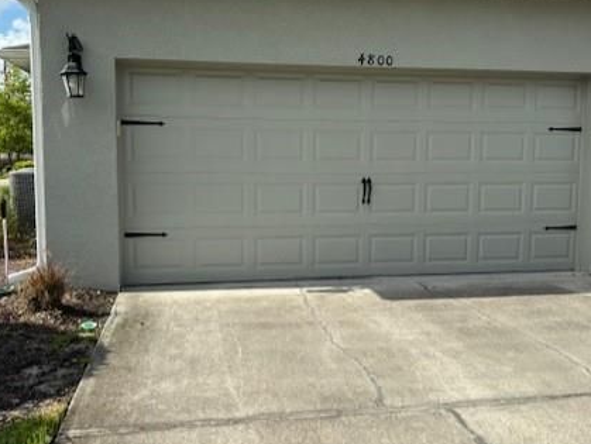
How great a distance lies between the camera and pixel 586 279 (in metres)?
7.07

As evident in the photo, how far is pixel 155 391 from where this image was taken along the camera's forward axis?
158 inches

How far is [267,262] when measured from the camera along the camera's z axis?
698 centimetres

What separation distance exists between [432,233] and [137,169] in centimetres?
318

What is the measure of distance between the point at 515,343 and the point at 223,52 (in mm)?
3755

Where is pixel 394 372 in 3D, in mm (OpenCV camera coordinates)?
(642, 979, 4306)

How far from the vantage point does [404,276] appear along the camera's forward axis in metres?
7.18

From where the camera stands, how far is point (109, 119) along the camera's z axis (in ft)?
20.7

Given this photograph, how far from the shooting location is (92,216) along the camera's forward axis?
640cm

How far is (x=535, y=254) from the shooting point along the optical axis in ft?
24.4

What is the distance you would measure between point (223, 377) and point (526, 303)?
10.5ft

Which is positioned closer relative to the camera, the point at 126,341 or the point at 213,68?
the point at 126,341

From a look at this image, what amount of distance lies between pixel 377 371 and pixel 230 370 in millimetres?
958

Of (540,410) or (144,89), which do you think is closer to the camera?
(540,410)

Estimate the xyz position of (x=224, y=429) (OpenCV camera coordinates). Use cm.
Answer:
(-37, 108, 349)

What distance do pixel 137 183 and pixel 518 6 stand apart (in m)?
4.30

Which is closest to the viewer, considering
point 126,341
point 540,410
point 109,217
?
point 540,410

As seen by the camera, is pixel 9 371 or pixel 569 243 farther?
pixel 569 243

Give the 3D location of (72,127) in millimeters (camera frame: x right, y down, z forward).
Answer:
(-2070, -880, 6272)

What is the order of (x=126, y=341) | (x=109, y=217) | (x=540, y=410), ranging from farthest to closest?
(x=109, y=217) → (x=126, y=341) → (x=540, y=410)

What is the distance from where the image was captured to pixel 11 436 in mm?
3362

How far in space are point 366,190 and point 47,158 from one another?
10.4 ft

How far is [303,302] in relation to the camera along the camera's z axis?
6.14 m
